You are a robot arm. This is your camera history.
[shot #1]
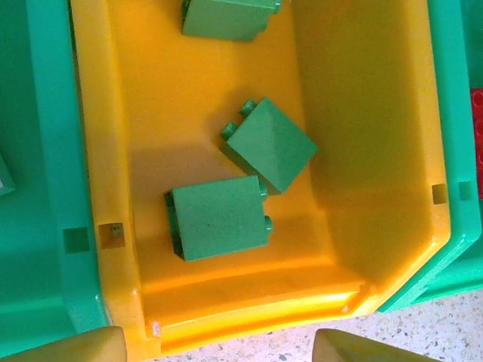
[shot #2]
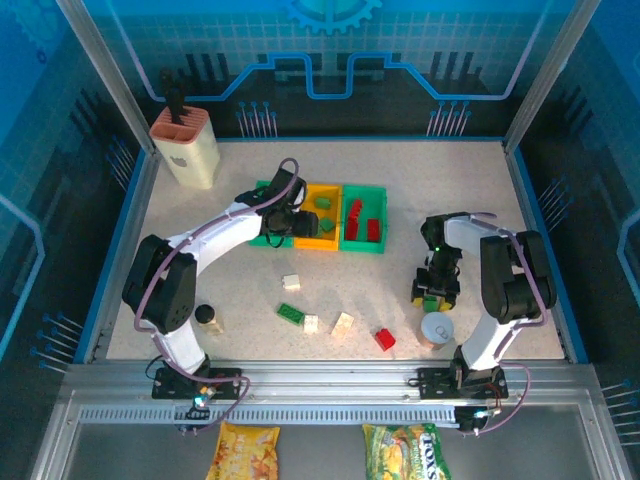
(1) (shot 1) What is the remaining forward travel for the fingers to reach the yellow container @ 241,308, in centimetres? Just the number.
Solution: 4
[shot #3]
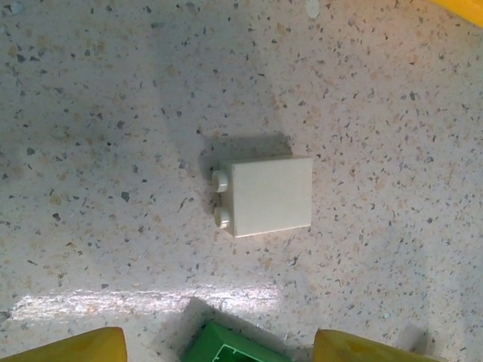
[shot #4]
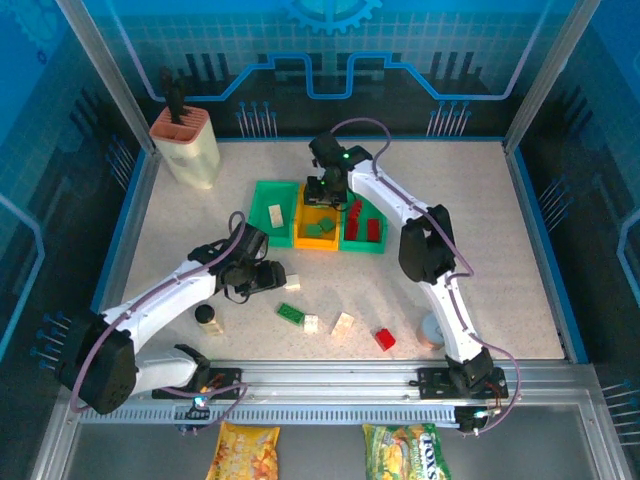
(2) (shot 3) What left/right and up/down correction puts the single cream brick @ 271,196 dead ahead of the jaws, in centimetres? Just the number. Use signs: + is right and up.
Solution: 2, 1
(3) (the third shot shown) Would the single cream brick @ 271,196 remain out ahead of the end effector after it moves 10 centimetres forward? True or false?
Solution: False
